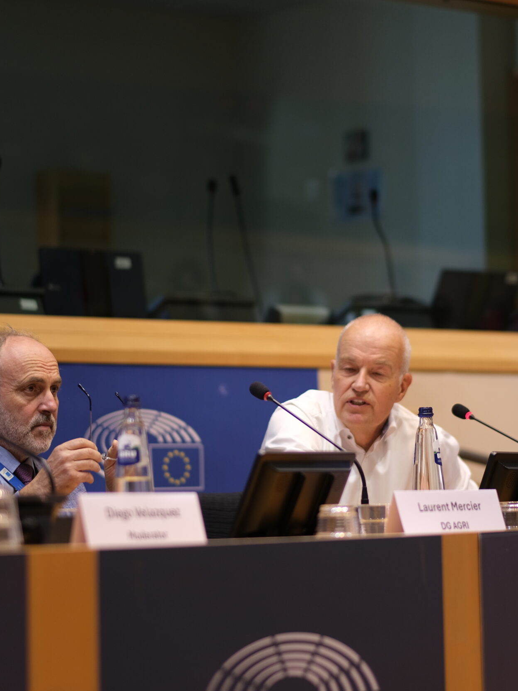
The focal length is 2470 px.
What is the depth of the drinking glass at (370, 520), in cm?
464.2
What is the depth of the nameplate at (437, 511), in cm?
472.8
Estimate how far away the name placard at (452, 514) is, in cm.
472.8
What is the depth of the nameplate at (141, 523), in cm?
386.4
